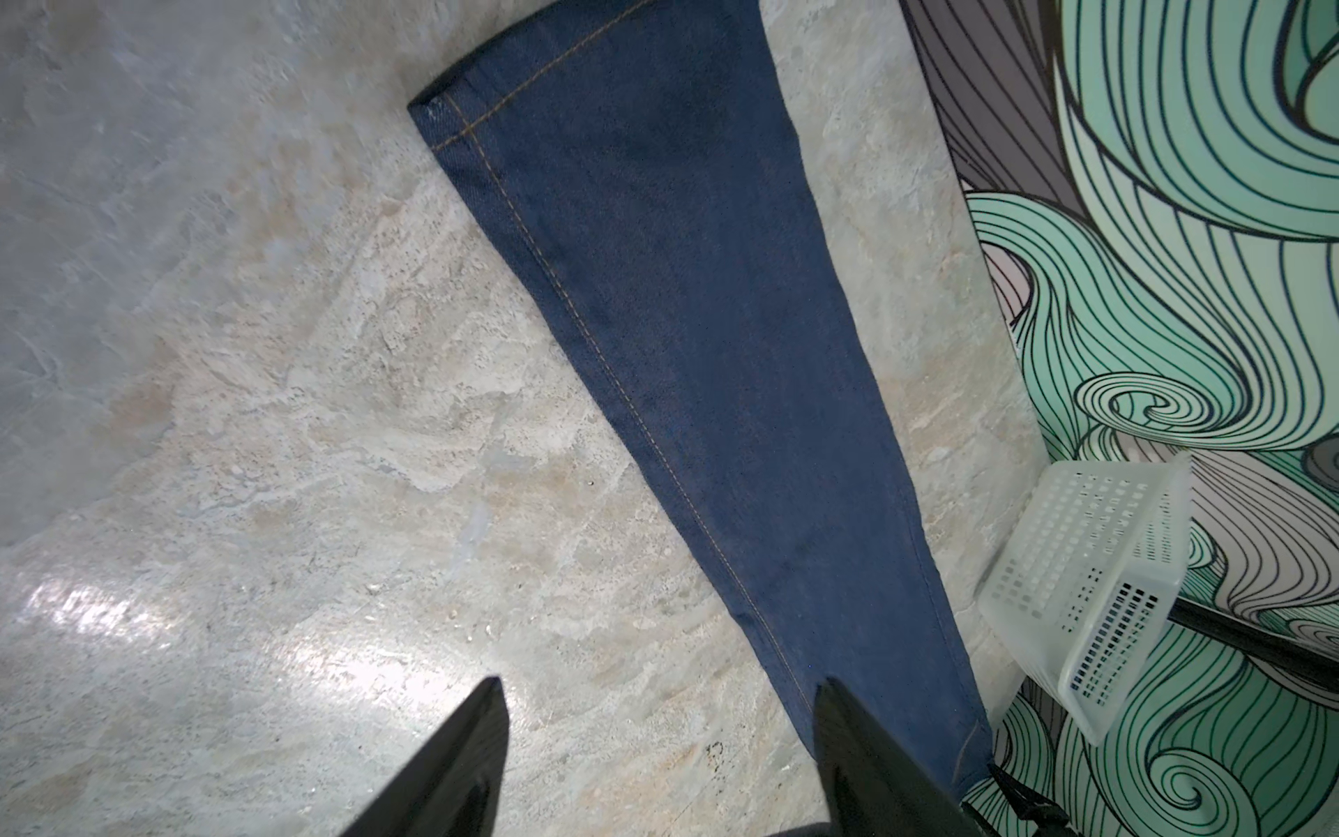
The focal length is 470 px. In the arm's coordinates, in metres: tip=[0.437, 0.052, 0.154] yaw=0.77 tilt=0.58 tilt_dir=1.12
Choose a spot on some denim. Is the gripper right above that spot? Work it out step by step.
Denim: pixel (607, 132)
Spot straight below the gripper: (495, 469)
Gap right in the image ≈ 0.058 m
Gap up in the image ≈ 0.133 m
Image right, in the arm's axes = (cos(yaw), sin(yaw)) = (cos(0.77), sin(0.77)) = (0.718, 0.696)
Image up, in the arm's axes = (-sin(yaw), cos(yaw)) = (-0.696, 0.718)
Move = gap right × image right + gap up × image up = 0.058 × (0.718, 0.696) + 0.133 × (-0.696, 0.718) = (-0.051, 0.136) m
New position = tip + move = (0.437, 0.052) + (-0.051, 0.136) = (0.386, 0.188) m
Length of the move = √((-0.051)² + 0.136²) = 0.145 m
Lined up (within 0.02 m)? 0.145 ≥ 0.02, so no
